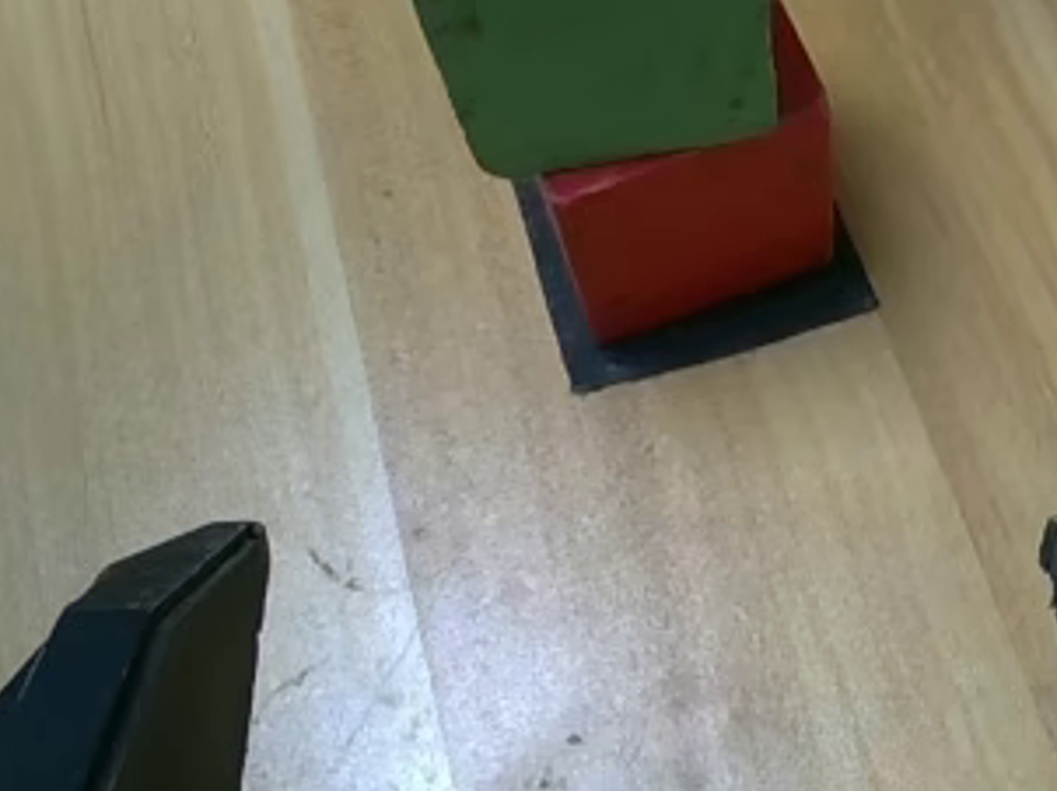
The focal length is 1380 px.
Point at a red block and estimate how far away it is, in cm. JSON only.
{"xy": [677, 236], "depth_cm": 19.5}
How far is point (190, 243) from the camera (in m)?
0.24
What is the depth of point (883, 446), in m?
0.20
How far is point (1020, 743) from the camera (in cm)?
18.1
